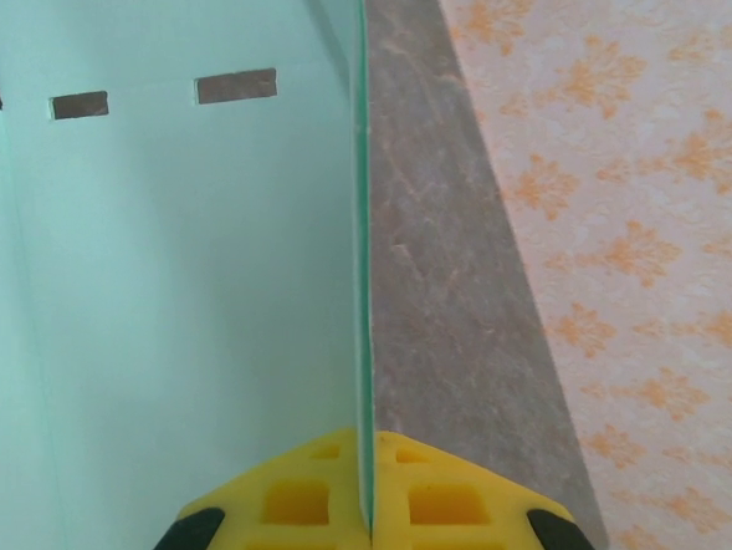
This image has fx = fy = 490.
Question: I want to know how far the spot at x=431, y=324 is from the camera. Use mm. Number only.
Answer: 340

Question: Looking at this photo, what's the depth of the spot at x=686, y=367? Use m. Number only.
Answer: 0.413

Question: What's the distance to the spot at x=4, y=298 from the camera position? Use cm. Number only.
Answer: 13.5

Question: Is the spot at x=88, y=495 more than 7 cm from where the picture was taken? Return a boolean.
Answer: true

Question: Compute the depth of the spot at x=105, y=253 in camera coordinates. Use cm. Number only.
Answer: 14.2

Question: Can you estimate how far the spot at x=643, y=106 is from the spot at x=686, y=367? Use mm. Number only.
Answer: 228

